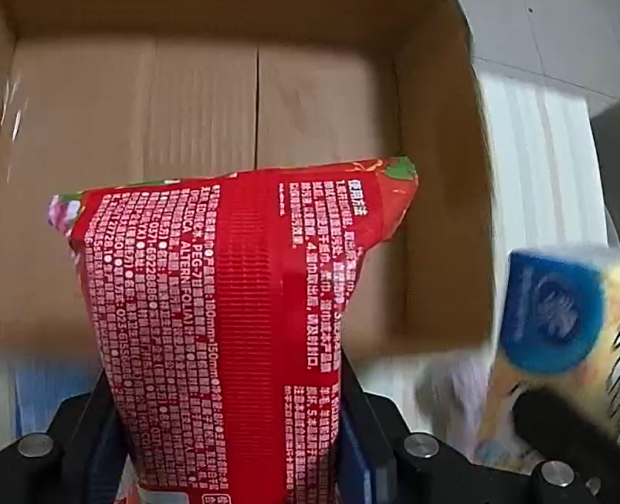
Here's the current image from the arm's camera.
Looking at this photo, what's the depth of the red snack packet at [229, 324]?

86 mm

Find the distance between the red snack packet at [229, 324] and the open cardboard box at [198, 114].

289 mm

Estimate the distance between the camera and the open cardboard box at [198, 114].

341 mm

